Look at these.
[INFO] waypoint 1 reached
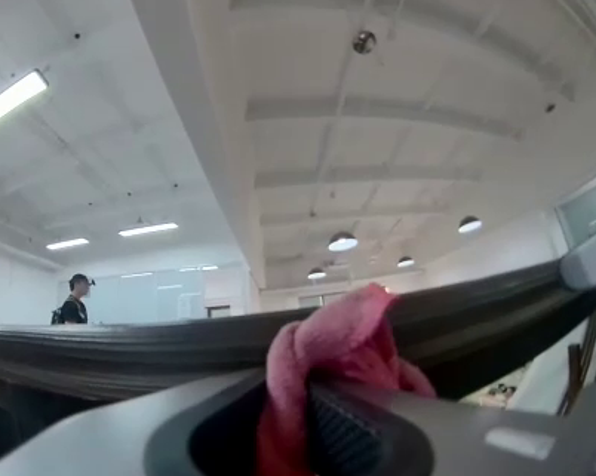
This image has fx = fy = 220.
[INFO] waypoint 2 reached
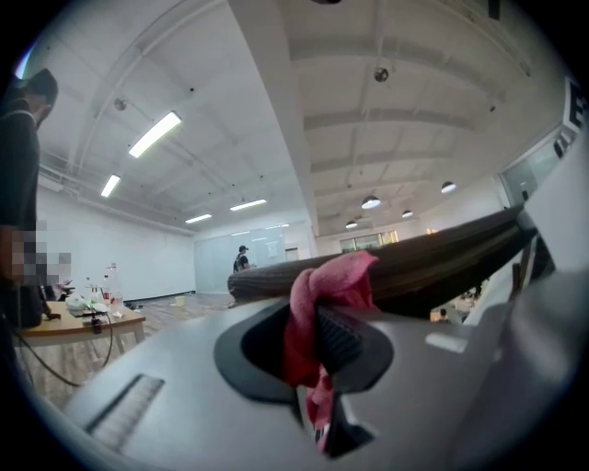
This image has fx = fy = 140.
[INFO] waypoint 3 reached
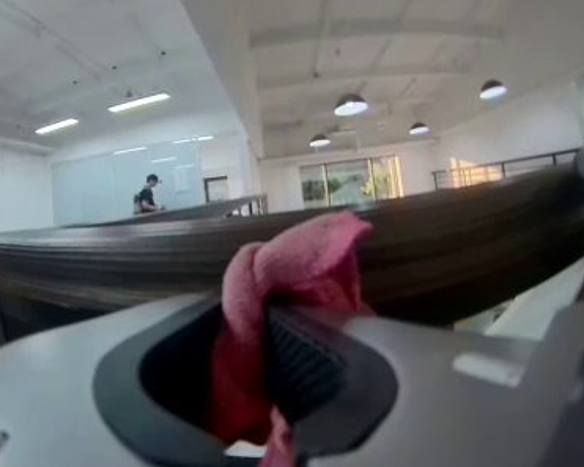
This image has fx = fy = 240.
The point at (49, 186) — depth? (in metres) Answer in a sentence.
The point at (49, 186) sits about 3.89m away.
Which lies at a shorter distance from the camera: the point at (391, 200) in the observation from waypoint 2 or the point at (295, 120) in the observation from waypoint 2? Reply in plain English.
Going with the point at (295, 120) in the observation from waypoint 2.
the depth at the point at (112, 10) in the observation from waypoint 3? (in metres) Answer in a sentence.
I'd estimate 1.53m.
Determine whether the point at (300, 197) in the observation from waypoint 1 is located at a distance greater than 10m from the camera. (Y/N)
N
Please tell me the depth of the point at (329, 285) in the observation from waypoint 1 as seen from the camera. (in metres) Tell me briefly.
Looks like 6.87m.
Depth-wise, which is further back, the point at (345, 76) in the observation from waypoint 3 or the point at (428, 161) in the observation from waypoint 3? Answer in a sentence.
The point at (428, 161) in the observation from waypoint 3 is farther.
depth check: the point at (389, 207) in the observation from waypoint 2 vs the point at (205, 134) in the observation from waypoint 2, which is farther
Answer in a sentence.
My answer is the point at (389, 207) in the observation from waypoint 2.
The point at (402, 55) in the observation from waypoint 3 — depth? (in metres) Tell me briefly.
Depth: 4.12m.
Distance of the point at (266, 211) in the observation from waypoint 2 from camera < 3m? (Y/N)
N
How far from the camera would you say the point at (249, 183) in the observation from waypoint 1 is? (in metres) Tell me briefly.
Roughly 3.57m from the viewpoint.
